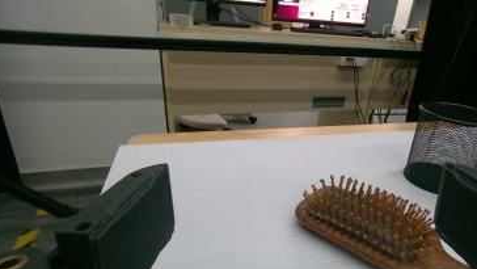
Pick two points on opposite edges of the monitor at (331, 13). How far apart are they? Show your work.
Actual size ≈ 59.3 cm
Opposite edges: (273, 13), (366, 13)
Size in pixels = 366 − 273 = 93 px
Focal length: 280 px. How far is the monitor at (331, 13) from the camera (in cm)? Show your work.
Distance from the camera = focal length × actual size ÷ size in pixels = 280 × 59.3 ÷ 93 = 178.5 cm
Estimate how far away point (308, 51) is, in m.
1.184
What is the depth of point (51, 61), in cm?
113.4
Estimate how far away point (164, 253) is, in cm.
23.7
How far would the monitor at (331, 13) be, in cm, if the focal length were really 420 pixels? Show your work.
Distance from the camera = focal length × actual size ÷ size in pixels = 420 × 59.3 ÷ 93 = 267.8 cm
